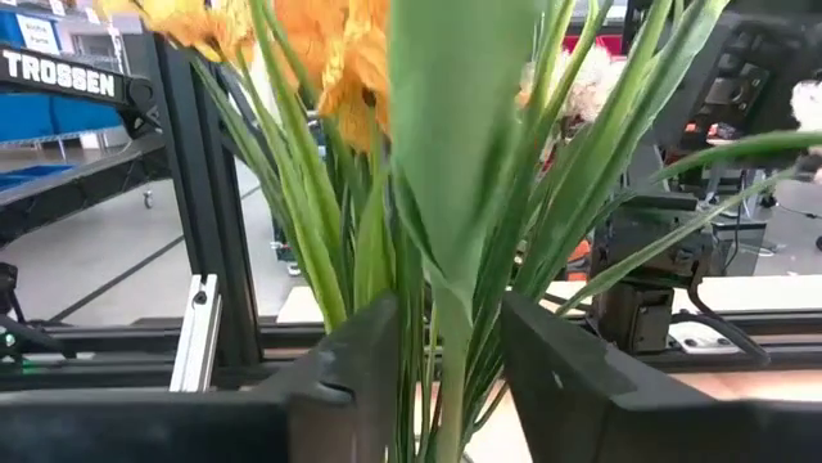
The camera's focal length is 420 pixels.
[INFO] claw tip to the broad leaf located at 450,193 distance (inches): 1.3
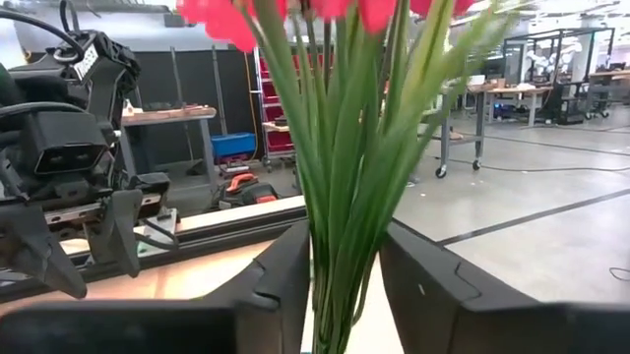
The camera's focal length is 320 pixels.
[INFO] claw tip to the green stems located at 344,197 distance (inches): 0.9
